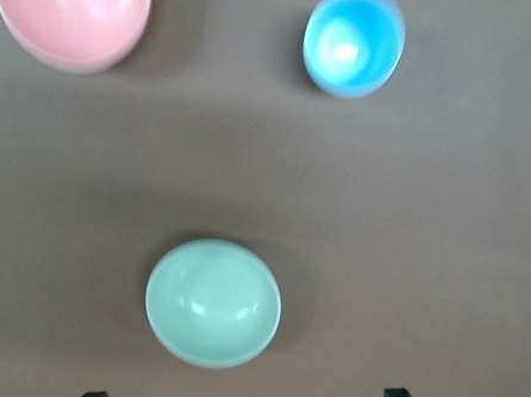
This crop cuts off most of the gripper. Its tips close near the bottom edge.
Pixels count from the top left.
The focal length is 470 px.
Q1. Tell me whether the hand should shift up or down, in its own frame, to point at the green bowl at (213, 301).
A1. down

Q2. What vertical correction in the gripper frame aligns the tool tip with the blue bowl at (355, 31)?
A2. up by 207 millimetres

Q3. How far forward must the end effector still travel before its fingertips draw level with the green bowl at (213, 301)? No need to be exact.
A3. approximately 345 millimetres

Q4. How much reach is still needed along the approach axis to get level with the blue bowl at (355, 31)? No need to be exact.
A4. approximately 286 millimetres

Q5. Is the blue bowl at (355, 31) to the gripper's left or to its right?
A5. right

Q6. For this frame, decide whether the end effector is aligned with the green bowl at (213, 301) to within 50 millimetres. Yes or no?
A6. no

